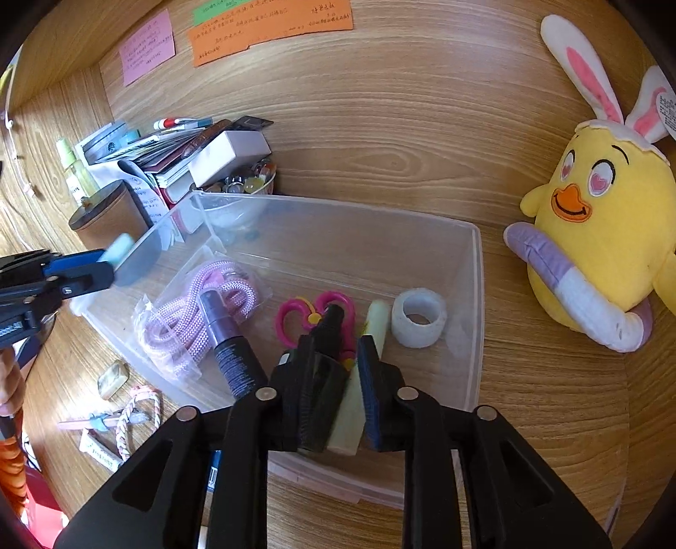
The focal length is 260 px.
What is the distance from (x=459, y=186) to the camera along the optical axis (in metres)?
0.25

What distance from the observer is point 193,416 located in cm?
6.3

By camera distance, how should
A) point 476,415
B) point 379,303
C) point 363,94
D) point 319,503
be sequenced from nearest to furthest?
point 476,415
point 319,503
point 379,303
point 363,94

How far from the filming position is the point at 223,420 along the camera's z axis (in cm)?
6.9

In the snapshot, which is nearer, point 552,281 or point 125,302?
point 552,281

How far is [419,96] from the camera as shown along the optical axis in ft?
0.64

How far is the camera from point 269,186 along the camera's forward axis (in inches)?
10.73

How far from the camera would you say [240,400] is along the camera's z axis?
0.234 ft

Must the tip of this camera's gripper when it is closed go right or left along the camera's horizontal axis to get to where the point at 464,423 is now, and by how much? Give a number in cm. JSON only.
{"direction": "right", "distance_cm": 4.0}

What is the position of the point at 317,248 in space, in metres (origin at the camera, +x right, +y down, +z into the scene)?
(-0.013, -0.027, 0.219)

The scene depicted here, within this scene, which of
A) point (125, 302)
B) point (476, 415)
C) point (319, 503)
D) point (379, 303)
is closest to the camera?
point (476, 415)

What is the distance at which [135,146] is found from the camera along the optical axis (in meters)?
0.21

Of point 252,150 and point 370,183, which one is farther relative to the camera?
point 370,183

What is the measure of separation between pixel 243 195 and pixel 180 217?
0.07m

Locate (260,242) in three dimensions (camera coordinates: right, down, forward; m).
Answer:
(-0.070, -0.036, 0.242)

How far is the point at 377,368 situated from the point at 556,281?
12.8 cm

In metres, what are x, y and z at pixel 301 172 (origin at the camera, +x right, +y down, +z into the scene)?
(-0.038, -0.132, 0.300)

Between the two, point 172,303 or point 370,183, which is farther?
point 370,183

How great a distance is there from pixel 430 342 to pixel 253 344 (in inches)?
5.19

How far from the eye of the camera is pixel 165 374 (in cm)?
16.2

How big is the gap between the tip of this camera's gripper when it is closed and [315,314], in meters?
0.07

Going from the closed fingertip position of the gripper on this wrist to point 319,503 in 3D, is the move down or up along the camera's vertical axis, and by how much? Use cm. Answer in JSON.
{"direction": "down", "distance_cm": 9.5}

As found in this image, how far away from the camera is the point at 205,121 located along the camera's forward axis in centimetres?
26.7

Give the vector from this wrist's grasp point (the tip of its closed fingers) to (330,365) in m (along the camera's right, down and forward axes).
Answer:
(-0.002, 0.007, 0.001)

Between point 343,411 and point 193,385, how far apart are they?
0.422 ft

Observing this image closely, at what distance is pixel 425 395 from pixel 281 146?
0.987 ft

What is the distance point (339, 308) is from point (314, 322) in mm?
23
